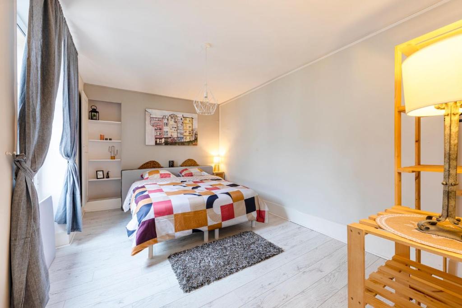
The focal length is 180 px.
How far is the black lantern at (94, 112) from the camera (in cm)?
352.9
